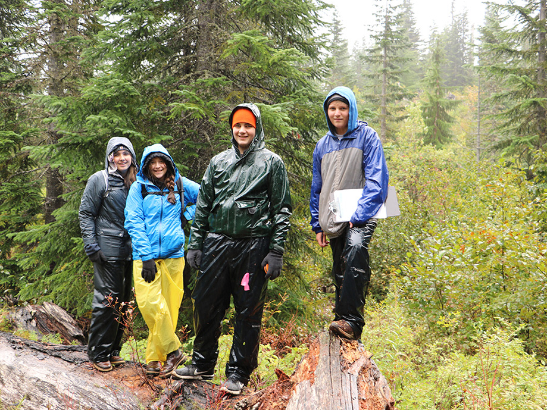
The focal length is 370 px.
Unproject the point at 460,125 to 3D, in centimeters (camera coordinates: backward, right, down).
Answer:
(-3770, 1860, -788)

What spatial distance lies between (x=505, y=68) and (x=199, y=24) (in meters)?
15.1

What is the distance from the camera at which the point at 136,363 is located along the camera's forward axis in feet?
14.0

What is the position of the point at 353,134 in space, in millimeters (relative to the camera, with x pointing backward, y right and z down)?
(-3935, 839, -738)

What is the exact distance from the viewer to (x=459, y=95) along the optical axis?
4081 centimetres

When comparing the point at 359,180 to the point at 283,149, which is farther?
the point at 283,149

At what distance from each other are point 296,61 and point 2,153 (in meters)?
8.77

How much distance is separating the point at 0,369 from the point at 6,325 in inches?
127

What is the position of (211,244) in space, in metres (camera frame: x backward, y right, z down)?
(-3.70, -0.62, 0.39)

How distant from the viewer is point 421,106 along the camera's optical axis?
1106 inches

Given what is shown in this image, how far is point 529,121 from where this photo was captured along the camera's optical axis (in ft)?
56.5

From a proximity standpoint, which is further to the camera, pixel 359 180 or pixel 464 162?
pixel 464 162

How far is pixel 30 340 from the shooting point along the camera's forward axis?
15.5 feet

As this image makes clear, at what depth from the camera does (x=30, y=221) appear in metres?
11.4

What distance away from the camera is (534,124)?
17.0 metres

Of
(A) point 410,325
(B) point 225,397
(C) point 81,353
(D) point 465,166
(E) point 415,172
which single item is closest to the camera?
(B) point 225,397

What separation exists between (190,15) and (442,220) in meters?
9.82

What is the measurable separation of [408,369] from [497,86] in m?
33.2

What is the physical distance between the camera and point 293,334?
7.19 m

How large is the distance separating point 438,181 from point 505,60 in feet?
28.2

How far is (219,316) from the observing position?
12.6 feet

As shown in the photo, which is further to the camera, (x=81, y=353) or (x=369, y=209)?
(x=81, y=353)

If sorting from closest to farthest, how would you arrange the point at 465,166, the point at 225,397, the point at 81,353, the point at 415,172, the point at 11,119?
the point at 225,397 → the point at 81,353 → the point at 11,119 → the point at 415,172 → the point at 465,166
